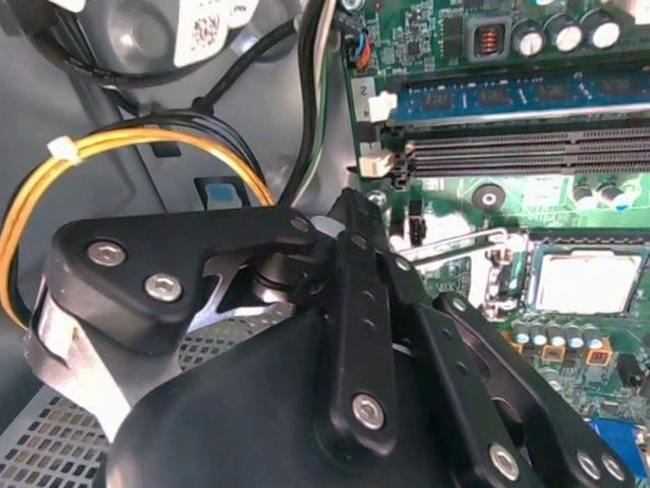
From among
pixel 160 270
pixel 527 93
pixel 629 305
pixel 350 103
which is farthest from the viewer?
pixel 629 305

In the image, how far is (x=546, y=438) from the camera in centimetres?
8.6

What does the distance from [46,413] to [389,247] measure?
0.122m

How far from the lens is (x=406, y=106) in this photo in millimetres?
116

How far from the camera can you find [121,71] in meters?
0.166

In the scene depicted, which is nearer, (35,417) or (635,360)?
(35,417)

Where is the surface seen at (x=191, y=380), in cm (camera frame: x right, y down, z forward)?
(-2.1, 2.2, 6.4)

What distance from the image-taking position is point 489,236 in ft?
0.521

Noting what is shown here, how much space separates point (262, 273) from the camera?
0.113 metres

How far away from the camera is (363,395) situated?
0.067 meters

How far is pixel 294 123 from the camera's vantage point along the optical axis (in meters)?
0.163

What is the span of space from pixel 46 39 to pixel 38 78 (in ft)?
0.223

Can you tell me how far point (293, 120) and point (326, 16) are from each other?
50 mm

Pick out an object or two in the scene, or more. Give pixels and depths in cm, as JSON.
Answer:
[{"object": "thin lever", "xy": [458, 242], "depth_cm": 16.6}, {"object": "cpu", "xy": [587, 280], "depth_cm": 15.5}]

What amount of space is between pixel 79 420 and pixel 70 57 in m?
0.102

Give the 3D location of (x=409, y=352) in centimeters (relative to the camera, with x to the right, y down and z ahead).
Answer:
(2.1, 2.7, 9.6)

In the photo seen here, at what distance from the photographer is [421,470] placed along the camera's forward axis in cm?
6.6

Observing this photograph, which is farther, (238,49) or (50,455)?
(238,49)
